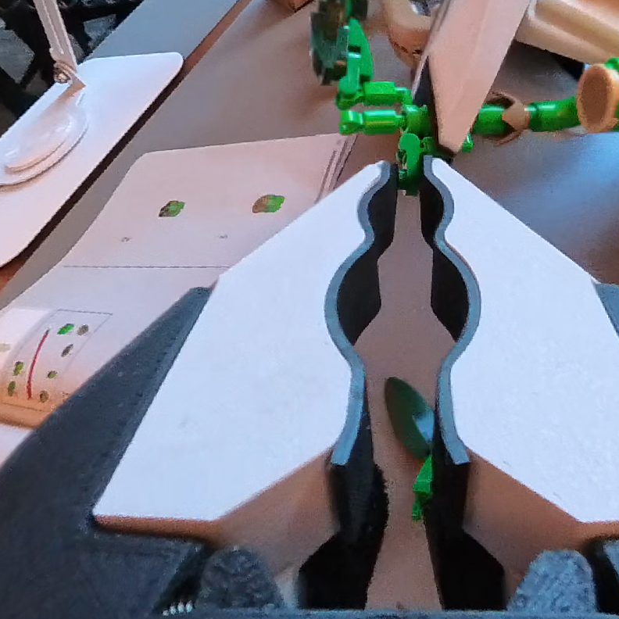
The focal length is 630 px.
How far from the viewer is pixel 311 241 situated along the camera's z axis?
107 millimetres

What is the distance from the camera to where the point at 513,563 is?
7.4 cm

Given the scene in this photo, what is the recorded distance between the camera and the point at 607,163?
0.827 feet

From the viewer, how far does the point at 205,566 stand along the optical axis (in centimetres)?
6.8

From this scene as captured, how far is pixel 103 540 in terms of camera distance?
0.235ft

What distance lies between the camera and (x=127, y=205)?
425 millimetres

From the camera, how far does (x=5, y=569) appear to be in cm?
7.0

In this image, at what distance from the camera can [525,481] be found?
0.223ft
